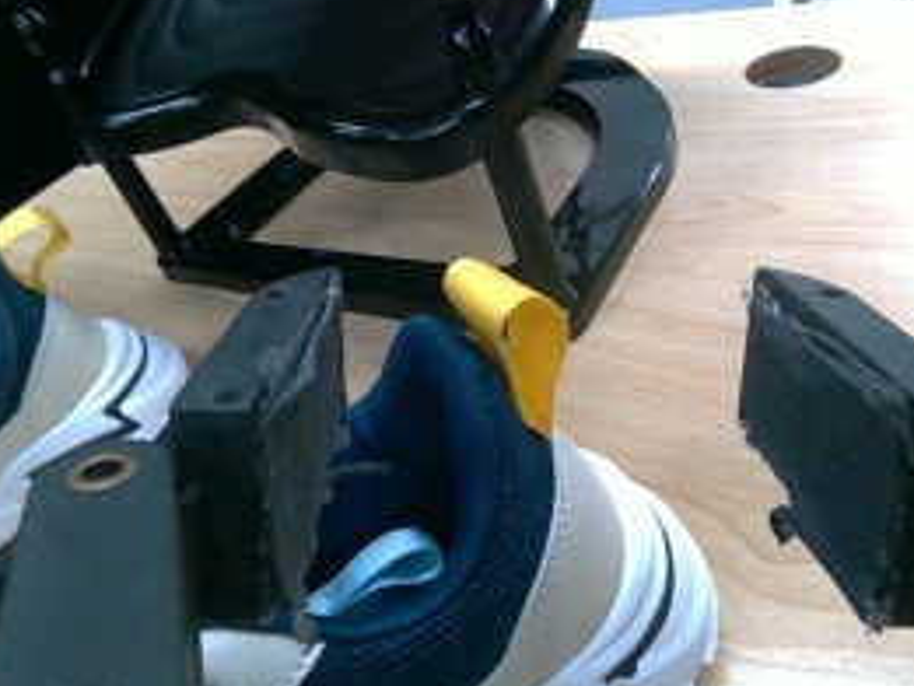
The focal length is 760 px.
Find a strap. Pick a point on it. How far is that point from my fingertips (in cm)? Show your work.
Where the fingertips would meet: at (537, 337), depth ≈ 11.2 cm
Strap: at (513, 316), depth ≈ 14.1 cm
Ahead = object depth − fingertip depth = 14.1 − 11.2 = 2.9 cm
Right of the fingertips ≈ -0.2 cm
Down from the fingertips ≈ -0.2 cm
Total distance = √(ahead² + right² + down²) = √(2.9² + (-0.2)² + (-0.2)²) = 2.9 cm
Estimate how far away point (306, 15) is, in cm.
32.0
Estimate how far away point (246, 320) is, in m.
0.088
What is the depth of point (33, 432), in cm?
28.4
